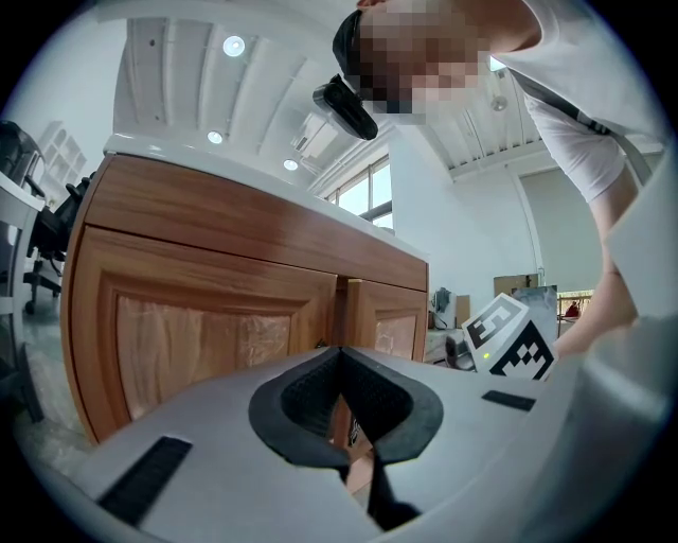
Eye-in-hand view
<question>How much more distant than point (366, 276) is point (286, 126)? Tell me briefly.</question>
<answer>by 4.55 m</answer>
<question>please estimate depth for point (338, 174)
Tell me briefly.</question>
<answer>5.92 m or so.</answer>
<question>Would you say point (257, 347) is behind point (412, 197), depth-wise, from the camera's view?</question>
<answer>No.</answer>
<question>Please identify which of point (447, 188) and point (315, 235) is nearest the camera. Answer in a sentence.</question>
<answer>The closer one is point (315, 235).</answer>
